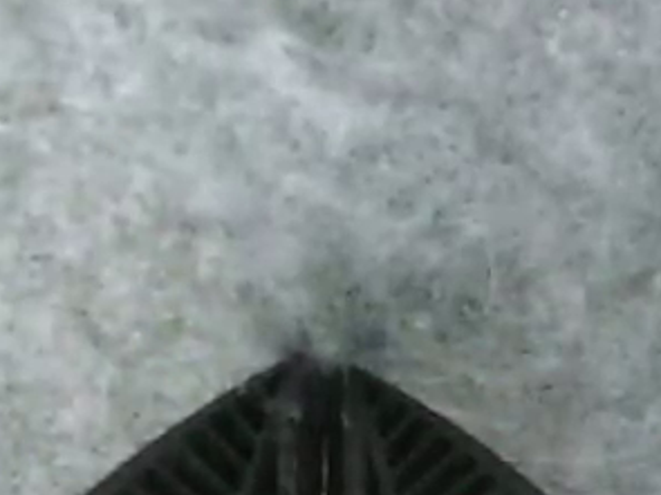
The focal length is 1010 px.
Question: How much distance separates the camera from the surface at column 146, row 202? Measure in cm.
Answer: 11.2 cm

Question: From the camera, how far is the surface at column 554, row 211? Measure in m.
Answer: 0.112 m

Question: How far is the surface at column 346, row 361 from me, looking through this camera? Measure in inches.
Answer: 4.6 in

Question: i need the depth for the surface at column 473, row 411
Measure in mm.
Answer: 120 mm

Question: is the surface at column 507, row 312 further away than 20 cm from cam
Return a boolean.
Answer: false

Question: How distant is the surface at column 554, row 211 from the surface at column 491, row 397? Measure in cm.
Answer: 2.4 cm

